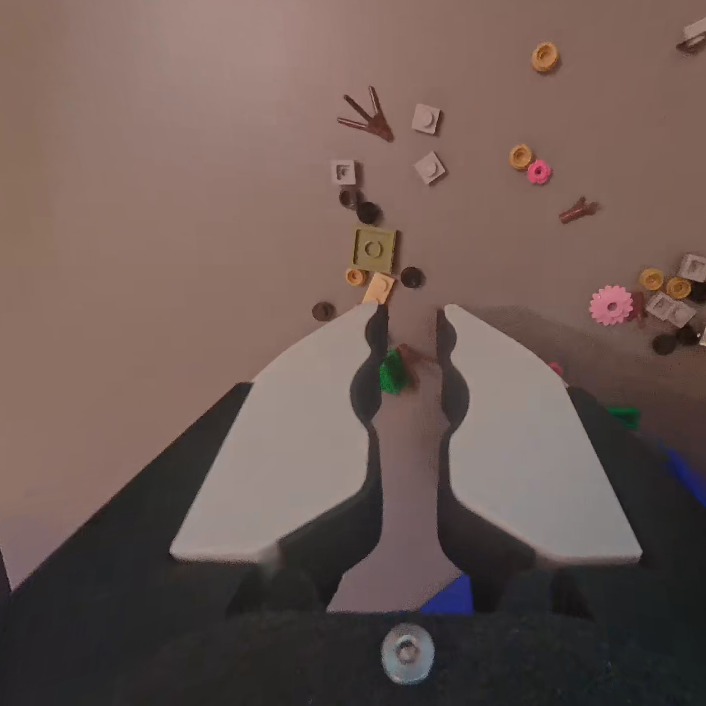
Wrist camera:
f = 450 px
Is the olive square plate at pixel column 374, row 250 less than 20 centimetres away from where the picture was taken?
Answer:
yes
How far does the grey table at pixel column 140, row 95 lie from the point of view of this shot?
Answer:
17.1 centimetres
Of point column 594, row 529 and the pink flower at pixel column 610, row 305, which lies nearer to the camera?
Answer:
point column 594, row 529
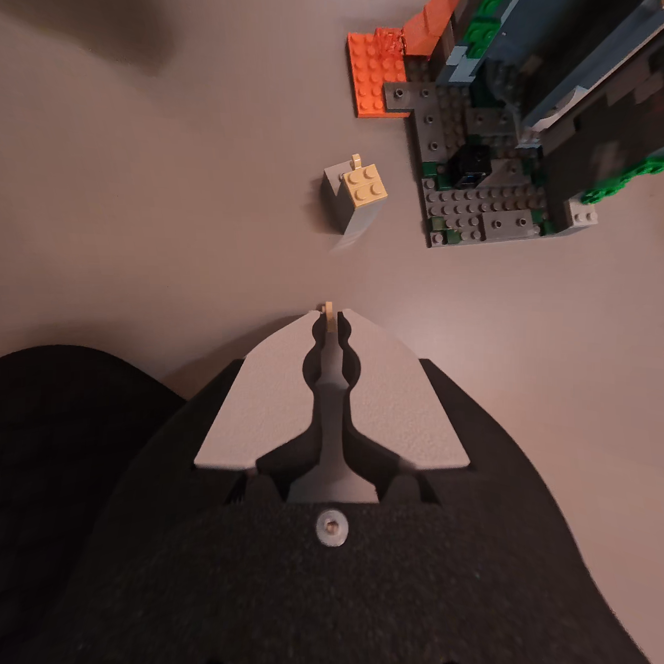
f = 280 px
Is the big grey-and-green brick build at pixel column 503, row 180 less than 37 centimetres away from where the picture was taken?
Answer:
yes
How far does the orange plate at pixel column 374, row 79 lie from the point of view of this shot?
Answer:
16.0 centimetres
